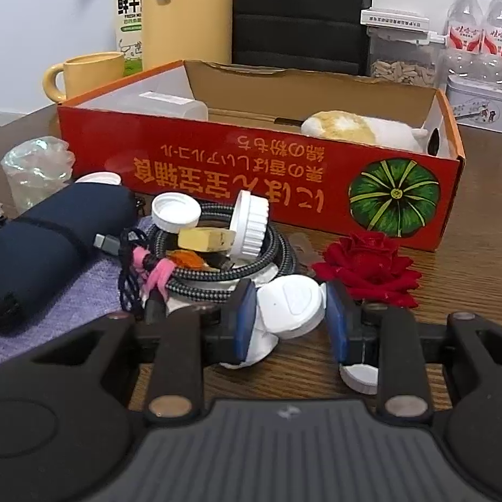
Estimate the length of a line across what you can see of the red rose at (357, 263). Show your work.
Actual size: about 5.5 cm
Edge pixels: (323, 259), (419, 273)
Size in pixels = sqrt((419 - 323)^2 + (273 - 259)^2) = 97 px
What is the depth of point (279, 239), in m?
0.24
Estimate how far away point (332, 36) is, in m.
0.58
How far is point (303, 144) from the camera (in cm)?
25.3
